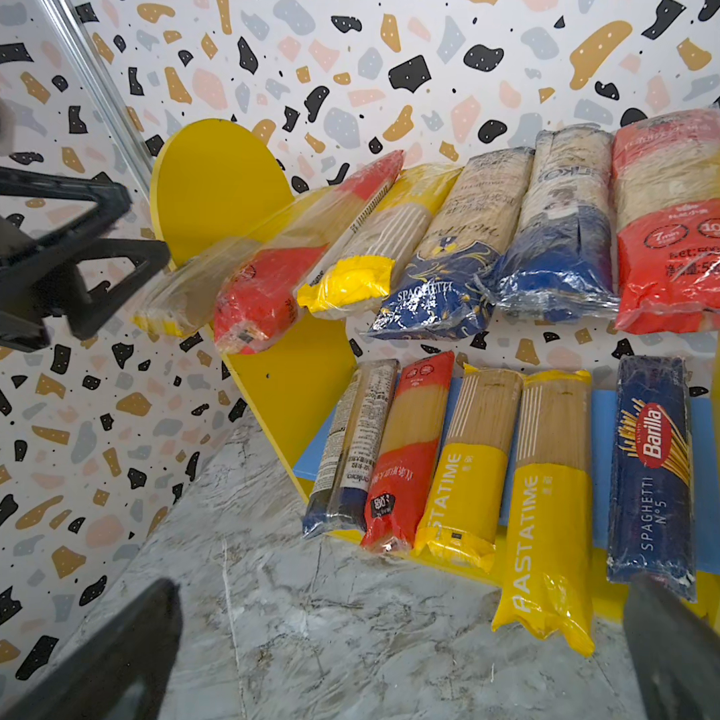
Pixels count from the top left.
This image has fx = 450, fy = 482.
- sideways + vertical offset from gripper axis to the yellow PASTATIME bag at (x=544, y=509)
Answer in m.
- right by 0.14 m; down by 0.24 m
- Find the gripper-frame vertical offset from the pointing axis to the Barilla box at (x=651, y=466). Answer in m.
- down by 0.20 m
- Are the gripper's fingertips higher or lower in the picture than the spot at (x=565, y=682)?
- higher
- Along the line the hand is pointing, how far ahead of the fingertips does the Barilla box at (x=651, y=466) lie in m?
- around 0.27 m
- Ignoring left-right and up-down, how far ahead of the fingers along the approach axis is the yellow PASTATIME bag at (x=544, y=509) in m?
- around 0.25 m
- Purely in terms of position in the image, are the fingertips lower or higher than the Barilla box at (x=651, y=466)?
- lower
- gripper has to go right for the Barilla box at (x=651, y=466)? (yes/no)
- yes
